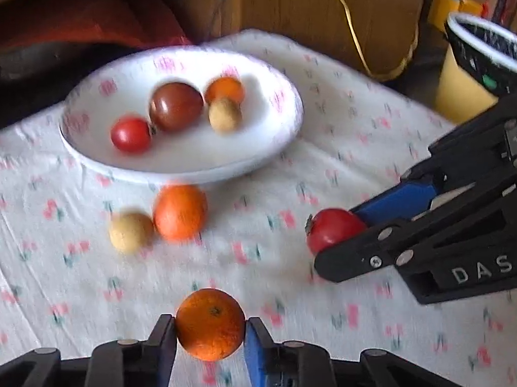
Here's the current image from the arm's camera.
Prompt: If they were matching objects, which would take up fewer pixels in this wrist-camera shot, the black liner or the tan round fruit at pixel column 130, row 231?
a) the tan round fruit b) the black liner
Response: b

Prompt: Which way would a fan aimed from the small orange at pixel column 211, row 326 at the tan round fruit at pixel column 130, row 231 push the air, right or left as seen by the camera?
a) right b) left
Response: b

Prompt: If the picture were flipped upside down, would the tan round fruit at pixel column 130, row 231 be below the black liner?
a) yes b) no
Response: b

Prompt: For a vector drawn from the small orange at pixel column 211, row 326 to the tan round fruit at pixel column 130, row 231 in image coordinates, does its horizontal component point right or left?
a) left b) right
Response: a

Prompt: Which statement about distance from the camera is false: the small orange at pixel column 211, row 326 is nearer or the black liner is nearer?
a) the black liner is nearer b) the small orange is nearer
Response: a

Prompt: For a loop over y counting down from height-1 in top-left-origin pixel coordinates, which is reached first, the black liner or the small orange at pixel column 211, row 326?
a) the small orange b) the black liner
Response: a

